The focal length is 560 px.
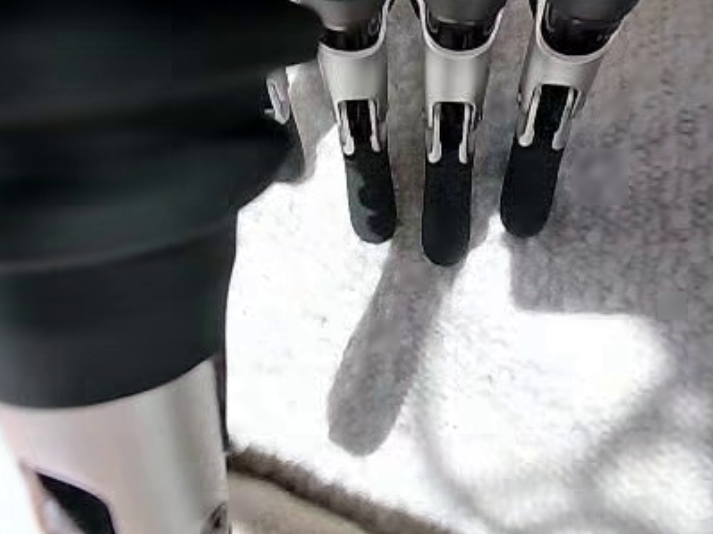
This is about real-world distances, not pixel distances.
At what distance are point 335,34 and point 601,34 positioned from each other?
0.053m

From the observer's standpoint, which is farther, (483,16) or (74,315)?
(483,16)

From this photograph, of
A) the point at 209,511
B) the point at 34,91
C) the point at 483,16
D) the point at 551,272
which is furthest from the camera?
the point at 551,272

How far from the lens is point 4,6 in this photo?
0.144ft

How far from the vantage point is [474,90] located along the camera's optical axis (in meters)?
0.135

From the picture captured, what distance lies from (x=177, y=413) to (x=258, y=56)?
4.1cm

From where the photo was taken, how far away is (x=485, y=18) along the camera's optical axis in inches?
4.63

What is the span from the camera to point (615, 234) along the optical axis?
0.156 metres

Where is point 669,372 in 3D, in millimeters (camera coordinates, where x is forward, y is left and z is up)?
(146, -83, -28)

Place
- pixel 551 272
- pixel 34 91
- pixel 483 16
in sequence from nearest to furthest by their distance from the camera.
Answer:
1. pixel 34 91
2. pixel 483 16
3. pixel 551 272

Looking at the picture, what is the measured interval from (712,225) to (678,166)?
0.018 m

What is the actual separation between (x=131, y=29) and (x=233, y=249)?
2.5cm

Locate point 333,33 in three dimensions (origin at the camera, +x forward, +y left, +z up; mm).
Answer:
(125, 5, 49)

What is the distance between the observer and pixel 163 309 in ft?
0.199

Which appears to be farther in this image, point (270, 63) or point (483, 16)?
point (483, 16)

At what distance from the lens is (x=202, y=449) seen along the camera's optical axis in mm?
74

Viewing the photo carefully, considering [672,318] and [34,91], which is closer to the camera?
[34,91]

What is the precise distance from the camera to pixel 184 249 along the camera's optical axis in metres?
0.059

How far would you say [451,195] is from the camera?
0.157 m

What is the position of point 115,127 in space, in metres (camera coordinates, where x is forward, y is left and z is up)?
(0.050, 0.021, 0.012)

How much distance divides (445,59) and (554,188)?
0.048m

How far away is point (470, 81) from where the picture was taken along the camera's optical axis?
0.133m
